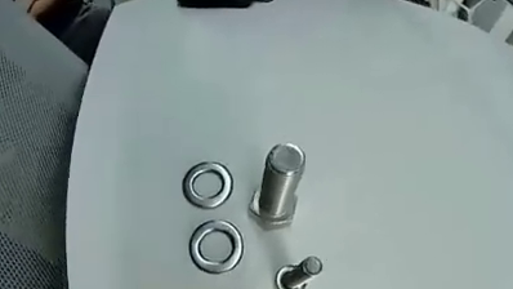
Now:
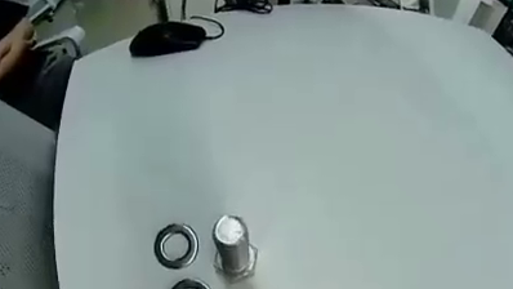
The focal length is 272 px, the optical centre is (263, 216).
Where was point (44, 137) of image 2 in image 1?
[76, 67]
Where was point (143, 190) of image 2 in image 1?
[179, 125]
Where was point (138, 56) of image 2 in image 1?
[185, 5]
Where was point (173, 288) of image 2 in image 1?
[198, 228]
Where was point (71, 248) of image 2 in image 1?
[88, 176]
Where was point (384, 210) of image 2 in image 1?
[421, 188]
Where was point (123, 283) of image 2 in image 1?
[141, 217]
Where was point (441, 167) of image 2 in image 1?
[474, 160]
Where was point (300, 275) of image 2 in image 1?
[337, 234]
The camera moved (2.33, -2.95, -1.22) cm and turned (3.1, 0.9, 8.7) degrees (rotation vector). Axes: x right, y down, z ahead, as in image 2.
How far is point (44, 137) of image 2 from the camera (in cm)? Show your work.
Match in image 1: (76, 67)
Lens distortion: too large to triangulate
Estimated depth ≈ 24.2 cm
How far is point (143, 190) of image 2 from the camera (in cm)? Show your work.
Match in image 1: (179, 125)
Lens distortion: too large to triangulate
Estimated depth ≈ 22.6 cm
